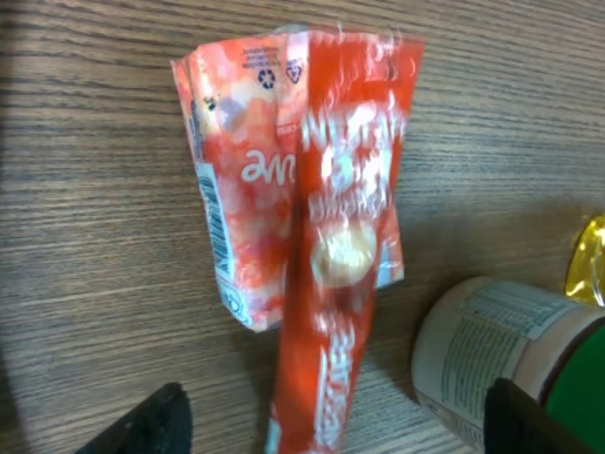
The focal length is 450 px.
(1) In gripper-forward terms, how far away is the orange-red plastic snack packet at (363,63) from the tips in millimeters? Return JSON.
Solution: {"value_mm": 37}
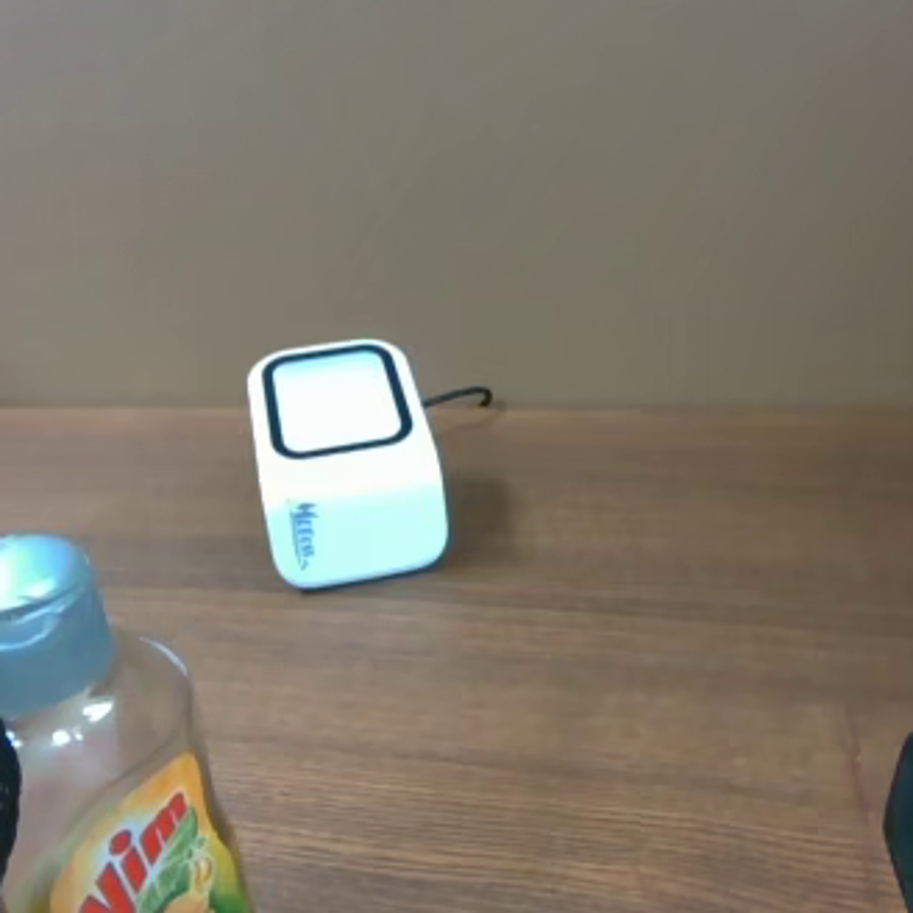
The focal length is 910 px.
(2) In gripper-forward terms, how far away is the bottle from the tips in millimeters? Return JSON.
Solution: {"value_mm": 63}
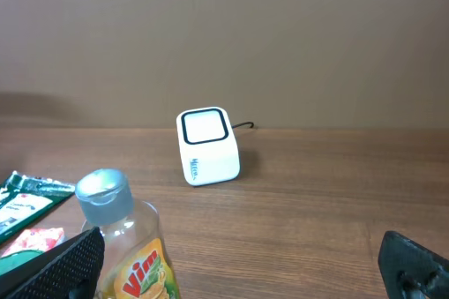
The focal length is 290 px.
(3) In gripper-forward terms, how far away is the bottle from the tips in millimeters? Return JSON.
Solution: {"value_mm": 63}
